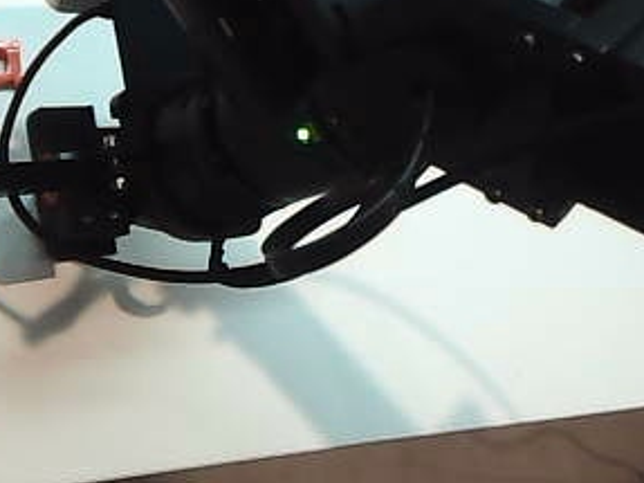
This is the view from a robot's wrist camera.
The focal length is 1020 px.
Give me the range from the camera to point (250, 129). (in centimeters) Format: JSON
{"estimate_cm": 32.4}

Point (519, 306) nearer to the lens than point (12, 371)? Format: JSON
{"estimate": false}

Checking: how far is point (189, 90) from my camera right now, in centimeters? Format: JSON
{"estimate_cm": 37.1}

